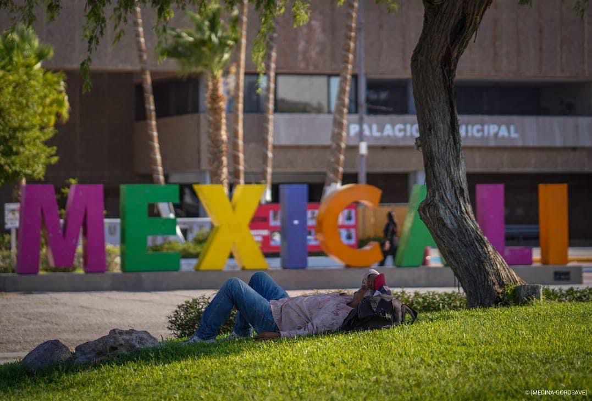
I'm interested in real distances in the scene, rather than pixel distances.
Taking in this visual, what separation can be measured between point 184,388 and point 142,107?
3578cm

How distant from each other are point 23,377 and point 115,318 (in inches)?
248

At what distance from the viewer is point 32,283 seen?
18062 mm

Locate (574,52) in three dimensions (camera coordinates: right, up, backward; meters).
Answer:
(12.93, 6.87, -39.16)

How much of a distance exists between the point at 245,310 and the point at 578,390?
3588 millimetres

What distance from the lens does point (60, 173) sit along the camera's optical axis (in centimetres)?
4153

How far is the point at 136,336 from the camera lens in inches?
333

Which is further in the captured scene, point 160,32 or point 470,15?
point 160,32

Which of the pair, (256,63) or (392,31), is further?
(392,31)

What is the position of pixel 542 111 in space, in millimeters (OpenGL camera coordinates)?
(12608, 4563, -43125)

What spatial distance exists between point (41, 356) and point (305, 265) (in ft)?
39.0

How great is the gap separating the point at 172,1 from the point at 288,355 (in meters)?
7.05

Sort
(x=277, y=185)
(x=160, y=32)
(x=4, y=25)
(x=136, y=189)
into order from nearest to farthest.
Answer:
1. (x=160, y=32)
2. (x=136, y=189)
3. (x=4, y=25)
4. (x=277, y=185)

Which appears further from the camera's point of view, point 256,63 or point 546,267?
point 546,267

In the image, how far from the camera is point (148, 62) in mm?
35688

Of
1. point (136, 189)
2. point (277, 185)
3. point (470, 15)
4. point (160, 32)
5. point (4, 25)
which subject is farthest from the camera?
point (277, 185)

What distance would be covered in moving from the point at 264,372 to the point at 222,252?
12.2 meters

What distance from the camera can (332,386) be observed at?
6.41m

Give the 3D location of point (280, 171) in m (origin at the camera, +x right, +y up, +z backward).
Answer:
(-0.71, 1.29, -37.81)

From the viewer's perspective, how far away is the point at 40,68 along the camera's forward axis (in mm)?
30688

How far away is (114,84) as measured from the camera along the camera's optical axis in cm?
4191

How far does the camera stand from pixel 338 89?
3475 centimetres

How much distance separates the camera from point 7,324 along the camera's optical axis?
13.3 metres
